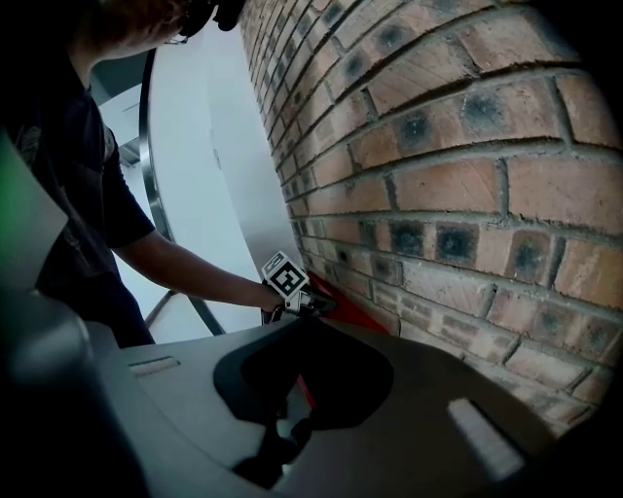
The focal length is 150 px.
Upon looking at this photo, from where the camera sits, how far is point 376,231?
8.54 inches

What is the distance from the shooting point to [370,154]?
17.3cm

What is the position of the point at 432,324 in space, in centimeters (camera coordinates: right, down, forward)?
(18.0, 11.6, 16.5)

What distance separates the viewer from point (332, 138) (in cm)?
21.8

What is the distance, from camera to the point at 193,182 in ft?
1.687

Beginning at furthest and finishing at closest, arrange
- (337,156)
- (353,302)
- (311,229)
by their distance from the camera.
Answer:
(311,229), (353,302), (337,156)

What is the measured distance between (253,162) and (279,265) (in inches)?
16.16

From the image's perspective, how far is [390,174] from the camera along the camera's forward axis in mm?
161

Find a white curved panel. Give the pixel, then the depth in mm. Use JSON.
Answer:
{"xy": [203, 195], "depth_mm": 543}

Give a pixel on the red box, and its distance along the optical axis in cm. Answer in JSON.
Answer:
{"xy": [355, 312], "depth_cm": 33.6}

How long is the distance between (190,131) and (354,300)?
36.12 inches

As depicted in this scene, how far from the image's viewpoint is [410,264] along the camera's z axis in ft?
0.590

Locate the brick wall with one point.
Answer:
(467,195)

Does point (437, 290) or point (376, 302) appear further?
point (376, 302)

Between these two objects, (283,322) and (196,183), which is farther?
(196,183)

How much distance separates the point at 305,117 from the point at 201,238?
24.24 inches

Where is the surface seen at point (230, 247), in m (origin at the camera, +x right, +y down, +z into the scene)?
(-0.359, 0.010, 0.622)

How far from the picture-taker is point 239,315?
2.245 feet

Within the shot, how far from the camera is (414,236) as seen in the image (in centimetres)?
16.3

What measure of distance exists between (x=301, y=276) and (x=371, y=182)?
211 mm
